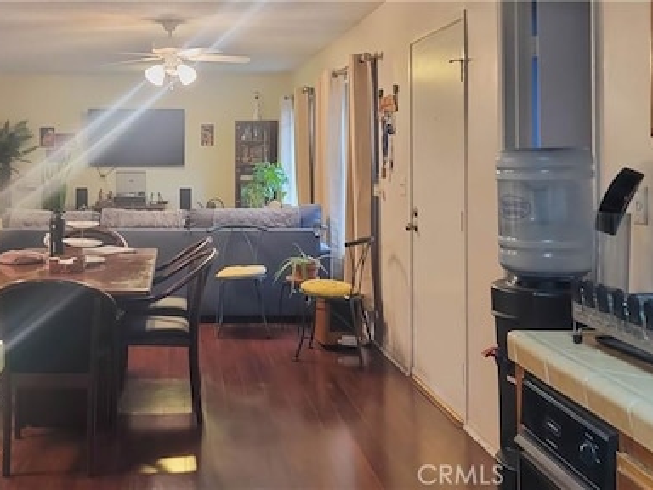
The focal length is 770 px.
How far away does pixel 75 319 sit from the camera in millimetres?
3072

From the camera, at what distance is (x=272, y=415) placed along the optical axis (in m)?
3.83

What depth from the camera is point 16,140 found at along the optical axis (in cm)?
913

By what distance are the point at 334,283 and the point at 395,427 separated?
164cm

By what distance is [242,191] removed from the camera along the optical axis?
9.50m

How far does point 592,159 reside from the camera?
2.62 meters

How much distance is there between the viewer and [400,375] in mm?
4643

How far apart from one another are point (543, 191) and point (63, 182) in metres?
7.86

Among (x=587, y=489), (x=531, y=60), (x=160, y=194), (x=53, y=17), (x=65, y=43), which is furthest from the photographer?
(x=160, y=194)

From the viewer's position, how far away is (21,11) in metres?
5.20

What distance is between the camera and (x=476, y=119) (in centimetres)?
353

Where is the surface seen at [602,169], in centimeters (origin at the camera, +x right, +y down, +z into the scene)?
(91, -25, 259)

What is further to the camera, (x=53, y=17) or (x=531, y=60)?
(x=53, y=17)

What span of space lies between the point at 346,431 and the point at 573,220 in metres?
1.57

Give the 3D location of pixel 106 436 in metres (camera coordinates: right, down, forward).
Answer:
(-1.01, 0.87, 3.49)

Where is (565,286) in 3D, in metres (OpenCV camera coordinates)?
(0.78, 0.14, 2.55)

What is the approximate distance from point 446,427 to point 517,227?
1416mm

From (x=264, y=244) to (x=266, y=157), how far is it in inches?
149

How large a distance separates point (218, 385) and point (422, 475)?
1602 millimetres

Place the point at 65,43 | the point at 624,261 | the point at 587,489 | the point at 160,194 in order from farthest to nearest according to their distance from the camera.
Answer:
the point at 160,194 > the point at 65,43 > the point at 624,261 > the point at 587,489

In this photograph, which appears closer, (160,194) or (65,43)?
(65,43)

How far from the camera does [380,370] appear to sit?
476 cm

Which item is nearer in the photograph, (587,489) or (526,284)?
(587,489)
